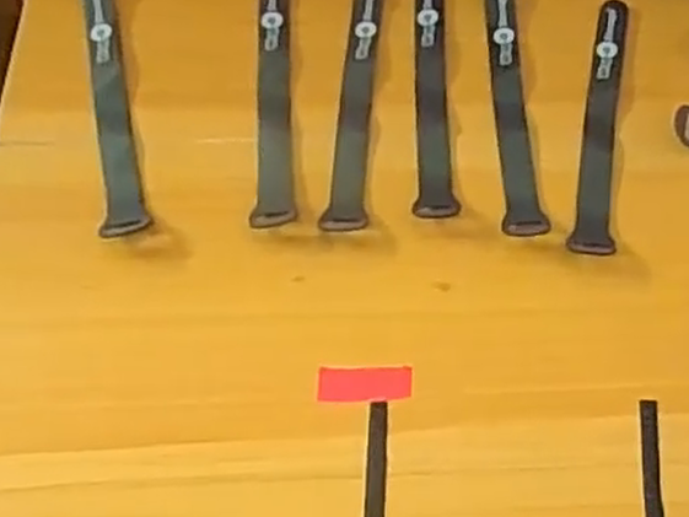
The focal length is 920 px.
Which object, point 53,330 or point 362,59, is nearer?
point 53,330

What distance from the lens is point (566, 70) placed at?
56.8 centimetres

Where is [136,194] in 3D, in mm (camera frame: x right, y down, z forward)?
(-115, -36, 560)

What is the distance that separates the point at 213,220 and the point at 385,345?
125mm

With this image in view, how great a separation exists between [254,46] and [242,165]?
90 mm

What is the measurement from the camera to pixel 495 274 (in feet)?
1.664

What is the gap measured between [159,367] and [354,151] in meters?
0.165

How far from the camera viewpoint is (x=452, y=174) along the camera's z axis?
54.0cm

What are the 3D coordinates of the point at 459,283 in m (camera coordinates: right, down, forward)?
(0.064, 0.014, 0.508)

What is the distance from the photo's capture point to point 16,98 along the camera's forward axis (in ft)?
1.975

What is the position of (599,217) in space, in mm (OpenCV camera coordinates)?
(146, -24, 512)

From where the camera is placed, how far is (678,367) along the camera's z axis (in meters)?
0.475

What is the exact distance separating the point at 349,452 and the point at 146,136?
0.761ft

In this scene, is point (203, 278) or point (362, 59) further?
point (362, 59)

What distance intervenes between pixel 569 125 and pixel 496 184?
0.062 m

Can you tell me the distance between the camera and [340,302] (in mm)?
512

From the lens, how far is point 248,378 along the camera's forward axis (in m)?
0.501

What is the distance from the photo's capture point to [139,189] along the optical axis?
0.562 m

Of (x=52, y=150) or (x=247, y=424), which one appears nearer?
(x=247, y=424)

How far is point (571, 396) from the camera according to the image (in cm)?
48.3

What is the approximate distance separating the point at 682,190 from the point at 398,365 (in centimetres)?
19.2
